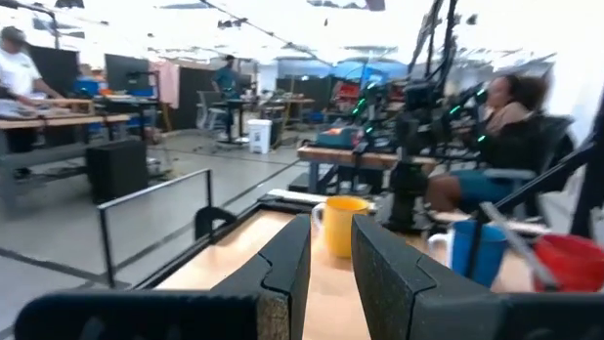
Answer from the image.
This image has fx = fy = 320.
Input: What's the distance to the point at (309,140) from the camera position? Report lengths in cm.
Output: 205.5 centimetres
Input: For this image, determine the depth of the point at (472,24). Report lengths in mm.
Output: 4377 millimetres
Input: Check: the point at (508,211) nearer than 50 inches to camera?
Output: Yep
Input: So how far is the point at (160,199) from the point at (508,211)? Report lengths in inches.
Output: 132.2 inches
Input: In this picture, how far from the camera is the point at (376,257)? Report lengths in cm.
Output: 7.6 centimetres
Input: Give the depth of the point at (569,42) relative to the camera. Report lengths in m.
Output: 3.681 metres
